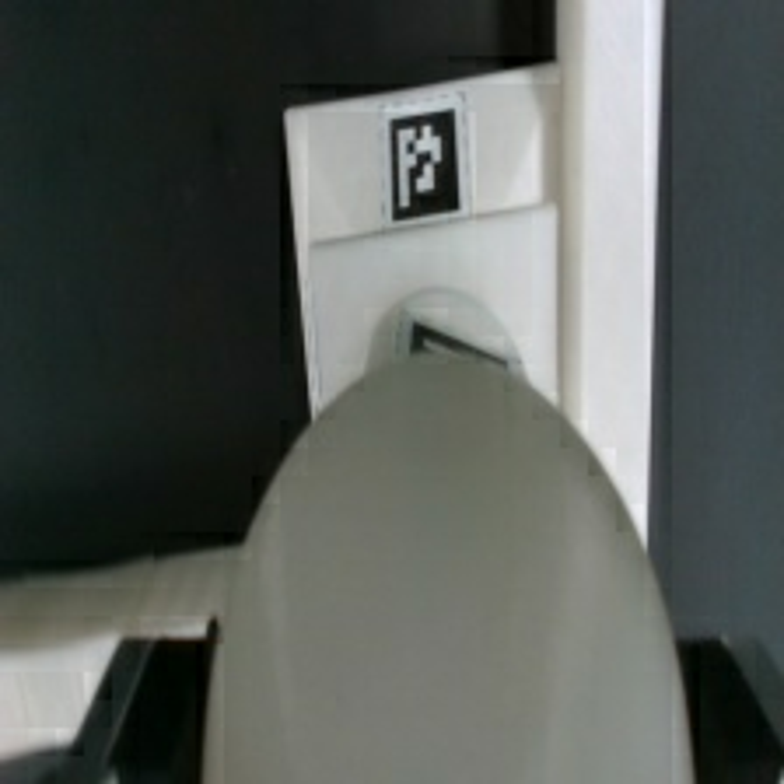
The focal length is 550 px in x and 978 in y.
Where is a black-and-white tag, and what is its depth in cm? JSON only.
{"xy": [425, 145], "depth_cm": 16.6}
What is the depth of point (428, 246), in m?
0.124
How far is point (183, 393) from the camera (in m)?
0.197
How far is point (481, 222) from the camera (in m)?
0.123
